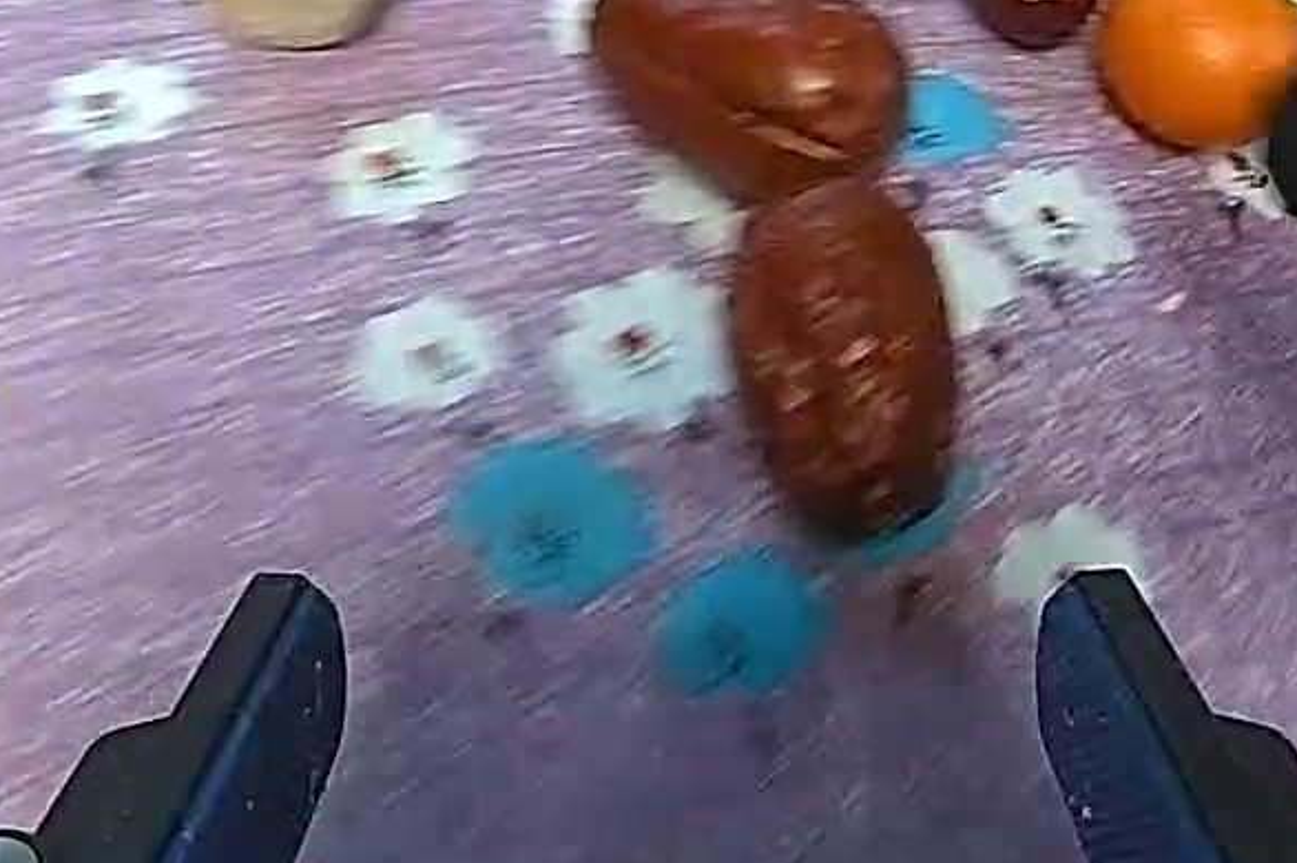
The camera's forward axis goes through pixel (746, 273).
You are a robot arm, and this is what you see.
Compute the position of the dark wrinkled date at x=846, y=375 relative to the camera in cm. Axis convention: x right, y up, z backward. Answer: (1.8, -1.5, -15.5)
